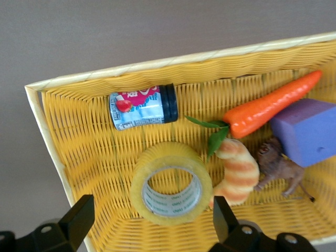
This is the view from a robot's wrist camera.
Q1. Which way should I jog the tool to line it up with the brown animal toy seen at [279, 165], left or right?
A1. The answer is right.

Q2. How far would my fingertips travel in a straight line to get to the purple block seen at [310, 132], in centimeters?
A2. 20.5 cm away.

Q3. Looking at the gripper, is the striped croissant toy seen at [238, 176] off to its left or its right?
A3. right

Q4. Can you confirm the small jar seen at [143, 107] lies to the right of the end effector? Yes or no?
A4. No.

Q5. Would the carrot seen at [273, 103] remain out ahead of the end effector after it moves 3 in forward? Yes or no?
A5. Yes.

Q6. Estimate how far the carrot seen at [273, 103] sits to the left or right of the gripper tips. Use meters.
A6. It comes to 0.146 m right.

